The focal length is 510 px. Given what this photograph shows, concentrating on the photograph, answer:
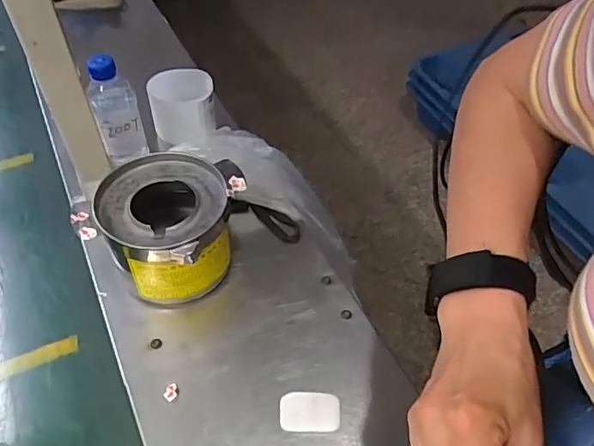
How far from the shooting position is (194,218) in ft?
1.784

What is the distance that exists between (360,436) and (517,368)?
0.265m

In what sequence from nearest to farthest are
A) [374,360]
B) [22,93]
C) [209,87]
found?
[374,360], [209,87], [22,93]

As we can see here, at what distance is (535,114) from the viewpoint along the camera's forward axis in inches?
13.03

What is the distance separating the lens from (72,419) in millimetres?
519

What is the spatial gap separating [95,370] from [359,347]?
28.6 cm

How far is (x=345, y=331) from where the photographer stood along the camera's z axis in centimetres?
57.5

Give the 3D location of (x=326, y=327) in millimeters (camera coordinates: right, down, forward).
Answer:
(33, 118, 578)

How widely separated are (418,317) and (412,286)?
9.9cm

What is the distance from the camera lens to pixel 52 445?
19.81 inches

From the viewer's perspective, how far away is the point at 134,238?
0.526 m

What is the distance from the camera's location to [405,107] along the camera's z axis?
1815 millimetres

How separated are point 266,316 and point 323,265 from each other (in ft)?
0.329

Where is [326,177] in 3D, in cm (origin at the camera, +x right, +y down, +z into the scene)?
(9.8, -14.9, 169.5)

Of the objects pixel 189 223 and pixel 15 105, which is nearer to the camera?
pixel 189 223

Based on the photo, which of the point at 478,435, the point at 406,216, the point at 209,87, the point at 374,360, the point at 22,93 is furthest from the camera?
the point at 406,216

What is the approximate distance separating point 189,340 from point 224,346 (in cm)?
3.9

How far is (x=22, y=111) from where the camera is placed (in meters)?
0.817

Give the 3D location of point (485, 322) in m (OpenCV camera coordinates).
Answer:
(0.109, 0.058, 0.295)

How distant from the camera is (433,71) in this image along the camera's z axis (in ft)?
5.582

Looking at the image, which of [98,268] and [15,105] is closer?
[98,268]

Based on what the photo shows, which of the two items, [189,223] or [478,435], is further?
[189,223]

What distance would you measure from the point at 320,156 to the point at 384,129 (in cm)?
26.0
